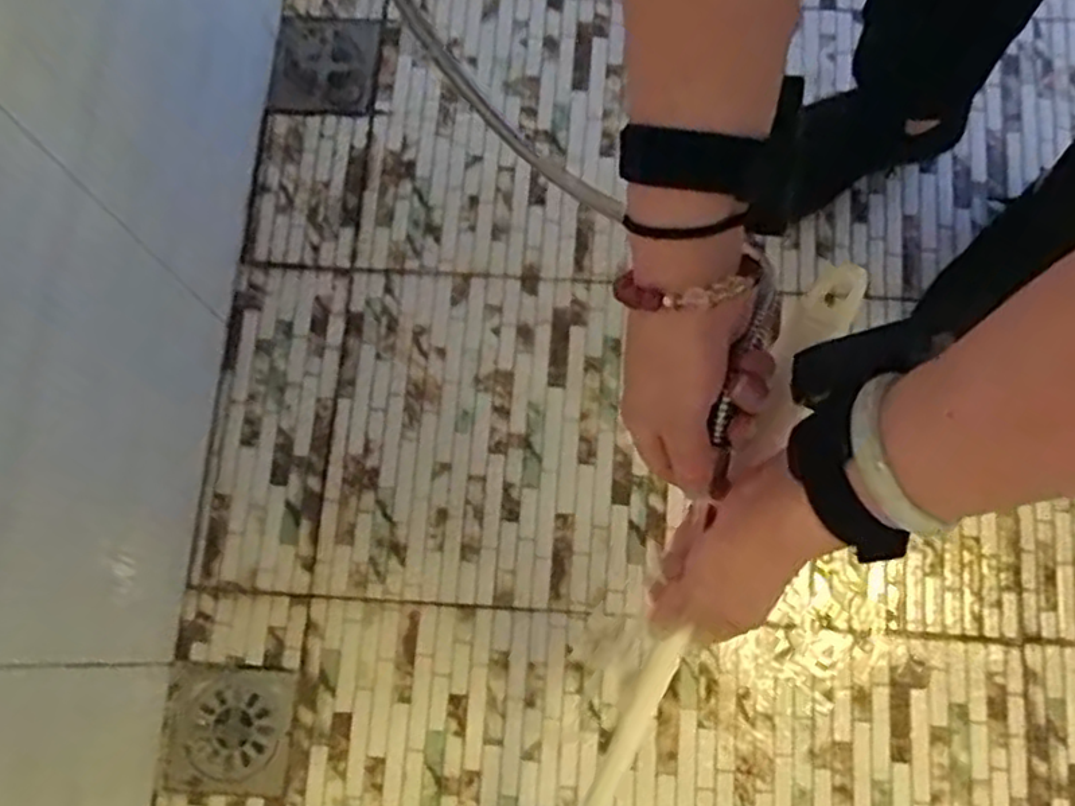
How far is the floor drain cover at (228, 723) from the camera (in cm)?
72.5
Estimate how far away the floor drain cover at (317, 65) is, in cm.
85.3
